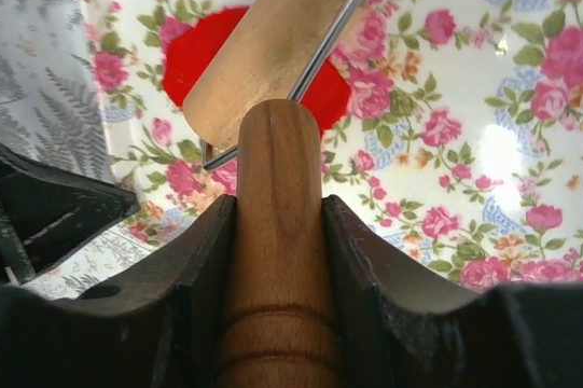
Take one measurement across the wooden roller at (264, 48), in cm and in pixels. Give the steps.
Actual size ≈ 3.4 cm
Endpoints: (236, 28), (300, 74)
Size in the image = √((300 - 236)² + (74 - 28)²) = 79 px
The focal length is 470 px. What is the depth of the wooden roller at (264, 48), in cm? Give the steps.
Depth = focal length · actual size / size in the image = 470 · 3.4 / 79 = 20.2 cm
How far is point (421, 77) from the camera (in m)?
0.230
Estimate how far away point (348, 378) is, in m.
0.103
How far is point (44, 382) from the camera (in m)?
0.041
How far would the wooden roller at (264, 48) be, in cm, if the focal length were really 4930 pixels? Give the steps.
Depth = focal length · actual size / size in the image = 4930 · 3.4 / 79 = 212.2 cm
